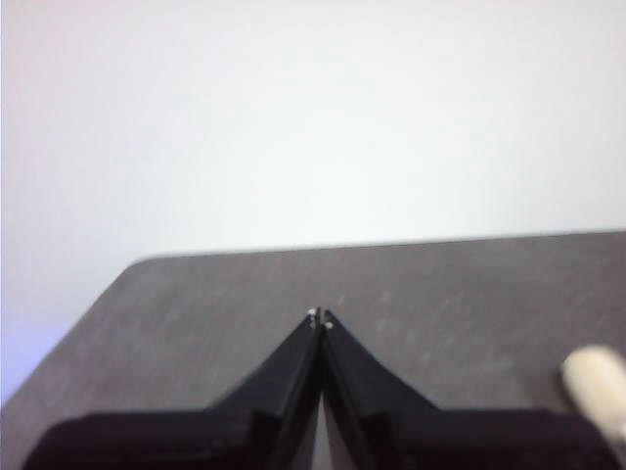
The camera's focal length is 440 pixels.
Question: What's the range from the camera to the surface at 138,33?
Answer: Estimated at 66.6 centimetres.

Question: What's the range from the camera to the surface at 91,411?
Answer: Estimated at 44.3 centimetres.

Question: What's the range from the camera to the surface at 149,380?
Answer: Estimated at 48.3 centimetres.

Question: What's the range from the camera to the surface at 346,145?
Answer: Estimated at 72.3 centimetres.

